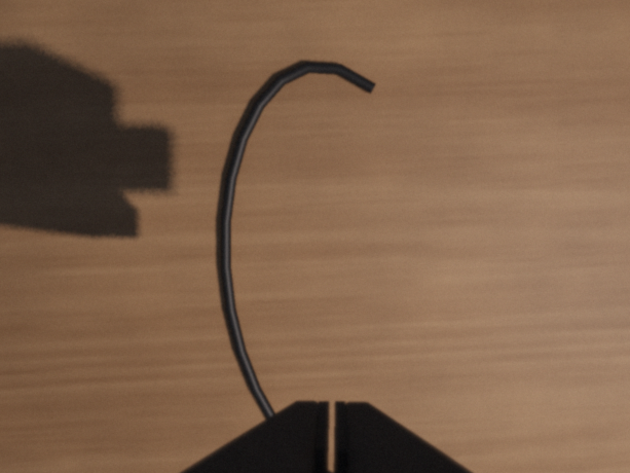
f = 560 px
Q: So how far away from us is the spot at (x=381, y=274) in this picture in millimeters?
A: about 214 mm
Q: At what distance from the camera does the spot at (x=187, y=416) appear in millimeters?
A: about 224 mm
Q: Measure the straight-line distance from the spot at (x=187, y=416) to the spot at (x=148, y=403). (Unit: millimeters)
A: about 16 mm
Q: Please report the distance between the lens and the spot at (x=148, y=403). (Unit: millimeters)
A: about 223 mm
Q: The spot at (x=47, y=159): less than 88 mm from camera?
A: no
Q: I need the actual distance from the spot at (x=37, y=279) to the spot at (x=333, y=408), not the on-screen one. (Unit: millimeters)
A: about 125 mm
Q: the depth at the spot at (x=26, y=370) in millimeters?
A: about 222 mm
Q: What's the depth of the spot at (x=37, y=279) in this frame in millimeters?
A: about 216 mm
